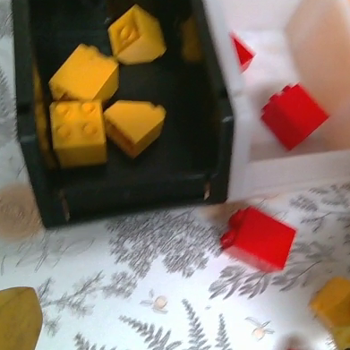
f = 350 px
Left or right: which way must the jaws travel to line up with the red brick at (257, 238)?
Right

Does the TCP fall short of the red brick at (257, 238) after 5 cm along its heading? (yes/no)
Yes

